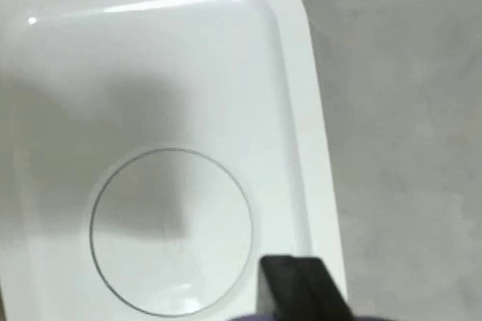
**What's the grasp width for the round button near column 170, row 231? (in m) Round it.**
0.05

